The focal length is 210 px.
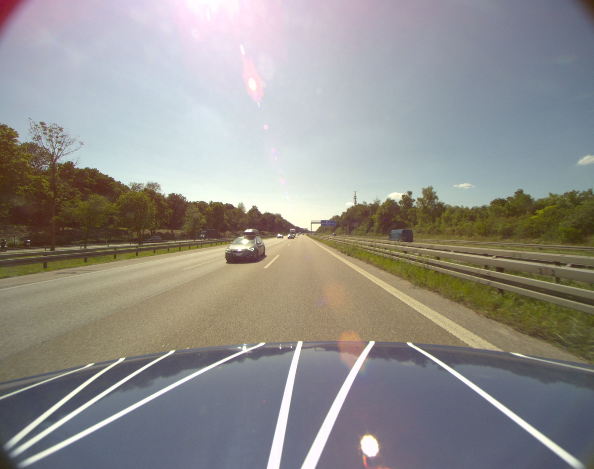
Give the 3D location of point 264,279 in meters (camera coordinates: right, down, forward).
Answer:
(-1.19, 1.65, 7.86)

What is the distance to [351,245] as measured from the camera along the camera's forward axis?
14.6 meters

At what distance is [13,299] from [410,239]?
36515mm

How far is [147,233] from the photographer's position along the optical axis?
227ft

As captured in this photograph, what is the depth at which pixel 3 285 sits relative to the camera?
8.09m

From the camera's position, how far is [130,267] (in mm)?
11863

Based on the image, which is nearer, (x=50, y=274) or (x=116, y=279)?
(x=116, y=279)

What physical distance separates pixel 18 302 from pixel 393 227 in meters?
72.3

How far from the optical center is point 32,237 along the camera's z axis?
4255 cm

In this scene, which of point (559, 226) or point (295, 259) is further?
point (559, 226)

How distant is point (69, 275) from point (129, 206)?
86.3ft

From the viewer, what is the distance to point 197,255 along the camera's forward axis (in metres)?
17.6

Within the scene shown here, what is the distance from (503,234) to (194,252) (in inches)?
1728

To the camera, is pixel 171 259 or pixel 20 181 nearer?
pixel 171 259

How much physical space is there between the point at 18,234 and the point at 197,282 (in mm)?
60038

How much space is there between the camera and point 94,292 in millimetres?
6629

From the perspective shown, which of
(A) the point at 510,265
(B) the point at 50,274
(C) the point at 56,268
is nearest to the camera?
(A) the point at 510,265

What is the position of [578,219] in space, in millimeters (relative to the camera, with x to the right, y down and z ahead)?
(33018, -1729, 24394)

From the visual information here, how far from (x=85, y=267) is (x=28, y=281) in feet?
12.0

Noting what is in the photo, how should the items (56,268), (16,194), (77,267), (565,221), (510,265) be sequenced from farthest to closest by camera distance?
(565,221), (16,194), (56,268), (77,267), (510,265)

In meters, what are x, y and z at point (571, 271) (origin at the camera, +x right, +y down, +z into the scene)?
(6.70, 0.90, 5.07)

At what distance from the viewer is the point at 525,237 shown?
2934cm

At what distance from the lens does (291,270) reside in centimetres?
943
